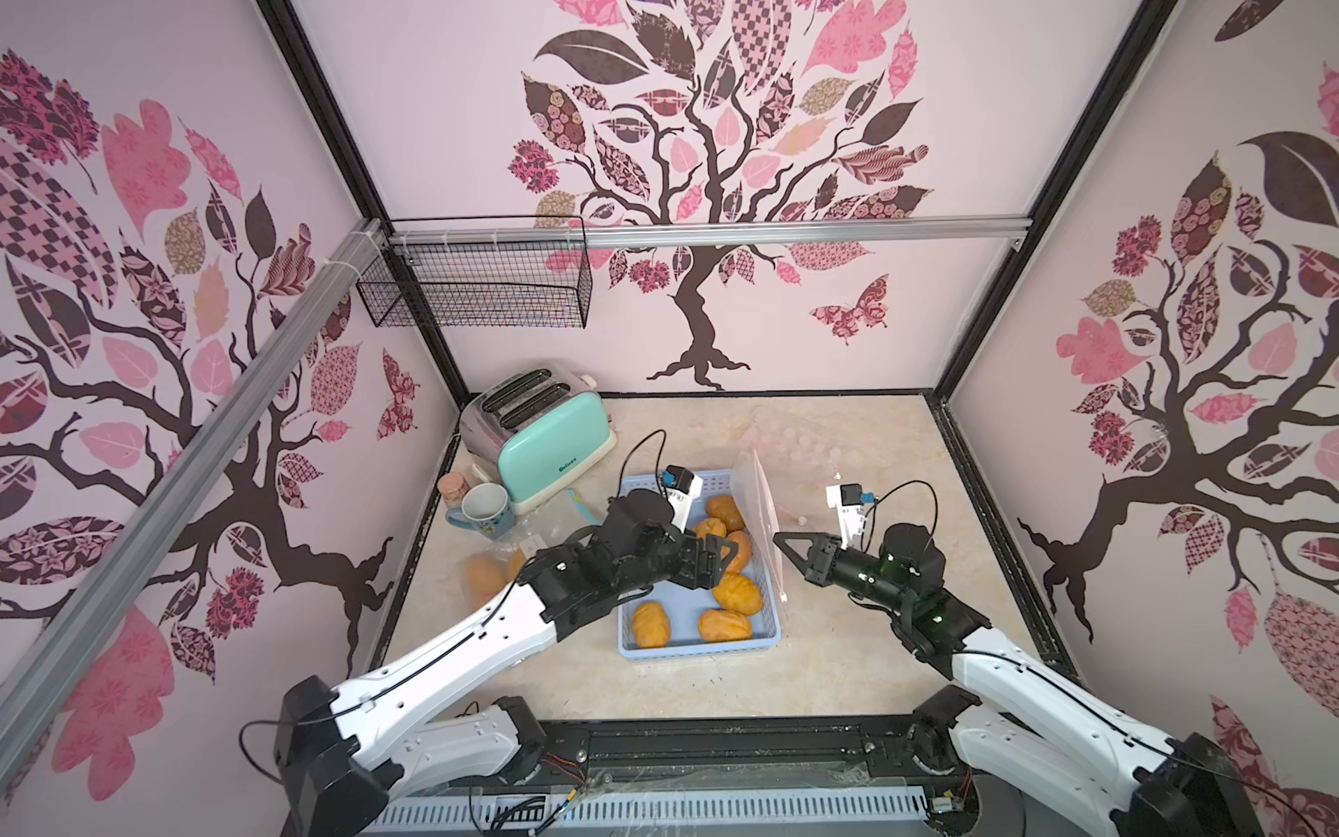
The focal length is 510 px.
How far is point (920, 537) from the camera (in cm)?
61.6
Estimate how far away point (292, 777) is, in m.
0.425
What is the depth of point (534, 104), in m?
0.791
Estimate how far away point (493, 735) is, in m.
0.607
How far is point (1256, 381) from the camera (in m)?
0.596
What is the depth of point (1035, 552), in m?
0.982
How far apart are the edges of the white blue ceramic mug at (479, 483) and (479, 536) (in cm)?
9.7
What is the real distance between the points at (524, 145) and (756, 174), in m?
0.394
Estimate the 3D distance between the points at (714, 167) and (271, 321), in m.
0.712
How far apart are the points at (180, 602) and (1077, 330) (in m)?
1.324
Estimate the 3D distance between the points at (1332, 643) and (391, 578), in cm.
132.8
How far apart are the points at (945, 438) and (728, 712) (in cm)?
77.9
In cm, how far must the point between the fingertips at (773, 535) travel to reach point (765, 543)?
1.8
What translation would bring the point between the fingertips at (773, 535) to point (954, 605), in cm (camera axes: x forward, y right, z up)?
-14.1, 19.6, -5.9
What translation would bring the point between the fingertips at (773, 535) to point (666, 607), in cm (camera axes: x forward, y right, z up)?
12.6, -16.6, -15.1
